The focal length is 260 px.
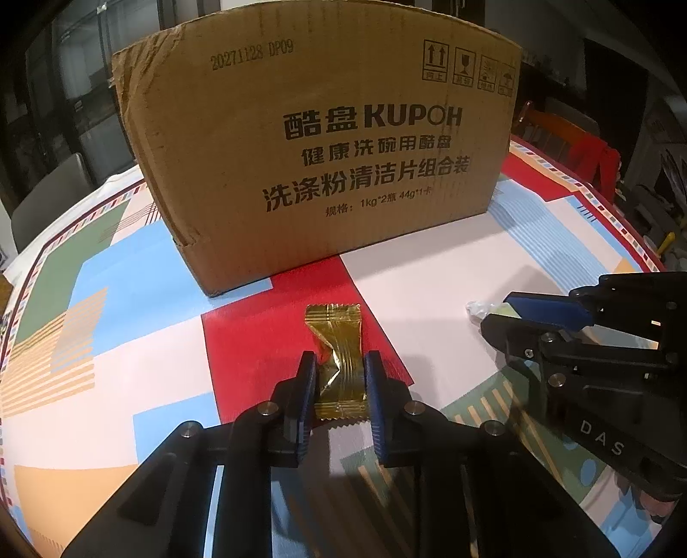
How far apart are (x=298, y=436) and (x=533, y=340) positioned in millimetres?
105

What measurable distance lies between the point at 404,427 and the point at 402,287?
98mm

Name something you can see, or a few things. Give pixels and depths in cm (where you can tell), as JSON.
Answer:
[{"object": "grey chair", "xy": [47, 198]}, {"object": "box", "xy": [318, 159], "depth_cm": 11.4}]

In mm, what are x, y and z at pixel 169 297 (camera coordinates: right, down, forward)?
(-120, 4, 158)

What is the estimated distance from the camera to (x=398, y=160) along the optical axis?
0.428 ft

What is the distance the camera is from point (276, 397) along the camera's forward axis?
8.6 cm

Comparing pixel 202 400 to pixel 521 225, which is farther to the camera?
pixel 521 225

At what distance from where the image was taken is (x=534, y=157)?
1.047 ft

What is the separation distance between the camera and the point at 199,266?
0.131m

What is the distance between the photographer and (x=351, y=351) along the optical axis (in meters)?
0.121

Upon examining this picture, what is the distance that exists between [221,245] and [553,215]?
1.023ft

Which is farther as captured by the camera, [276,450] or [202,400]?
[202,400]

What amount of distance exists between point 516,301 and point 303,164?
0.137 metres

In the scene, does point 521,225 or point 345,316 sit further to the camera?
point 521,225

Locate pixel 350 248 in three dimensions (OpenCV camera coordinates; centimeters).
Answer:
(0.6, -2.8, 17.0)

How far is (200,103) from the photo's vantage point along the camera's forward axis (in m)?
0.072

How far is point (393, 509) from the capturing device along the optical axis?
84mm

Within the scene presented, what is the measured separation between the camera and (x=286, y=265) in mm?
158
